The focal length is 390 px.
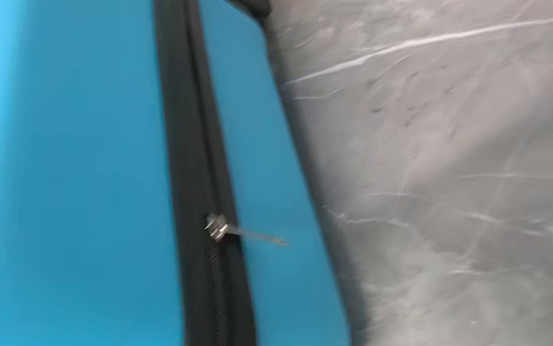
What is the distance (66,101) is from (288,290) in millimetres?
134

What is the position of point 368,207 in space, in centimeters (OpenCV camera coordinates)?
(6.0, 2.1, 25.2)

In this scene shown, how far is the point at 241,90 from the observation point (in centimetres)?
27.5

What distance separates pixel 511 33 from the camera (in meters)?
0.21

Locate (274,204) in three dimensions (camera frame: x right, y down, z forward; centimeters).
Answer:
(-0.1, 1.8, 22.9)

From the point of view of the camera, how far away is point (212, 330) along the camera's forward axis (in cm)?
16.2

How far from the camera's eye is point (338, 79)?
312 millimetres

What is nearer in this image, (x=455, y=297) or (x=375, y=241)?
(x=455, y=297)

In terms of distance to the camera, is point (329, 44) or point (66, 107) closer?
point (66, 107)

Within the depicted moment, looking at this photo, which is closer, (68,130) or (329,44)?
(68,130)

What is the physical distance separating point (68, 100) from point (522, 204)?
21.0 cm

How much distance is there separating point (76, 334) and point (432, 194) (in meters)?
0.18

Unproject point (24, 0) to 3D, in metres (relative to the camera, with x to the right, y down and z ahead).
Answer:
(-0.121, -0.076, 0.196)

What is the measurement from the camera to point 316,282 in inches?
8.57

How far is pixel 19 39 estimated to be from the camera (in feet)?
0.60

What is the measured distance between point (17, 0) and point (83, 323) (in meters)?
0.15

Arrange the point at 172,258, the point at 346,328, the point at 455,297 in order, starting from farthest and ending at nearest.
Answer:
the point at 346,328 > the point at 455,297 > the point at 172,258

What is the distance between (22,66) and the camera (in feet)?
0.58

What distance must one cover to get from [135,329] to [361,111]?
20.2cm

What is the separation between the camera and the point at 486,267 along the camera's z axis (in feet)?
0.61

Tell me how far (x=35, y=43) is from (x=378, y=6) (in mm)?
223

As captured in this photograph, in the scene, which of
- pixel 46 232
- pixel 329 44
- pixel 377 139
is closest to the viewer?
pixel 46 232

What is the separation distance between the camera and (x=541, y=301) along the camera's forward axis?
163 millimetres
